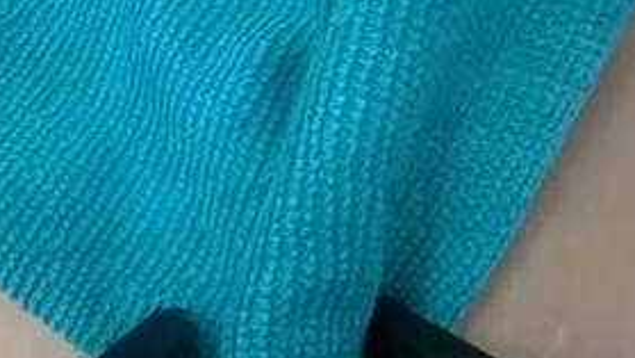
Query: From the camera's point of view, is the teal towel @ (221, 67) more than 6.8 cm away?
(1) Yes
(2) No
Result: (1)
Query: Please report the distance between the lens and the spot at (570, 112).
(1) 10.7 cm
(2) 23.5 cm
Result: (1)
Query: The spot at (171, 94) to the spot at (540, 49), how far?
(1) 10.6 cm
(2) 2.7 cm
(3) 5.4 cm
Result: (3)
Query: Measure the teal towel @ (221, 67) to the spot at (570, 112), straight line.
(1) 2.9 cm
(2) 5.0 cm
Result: (2)
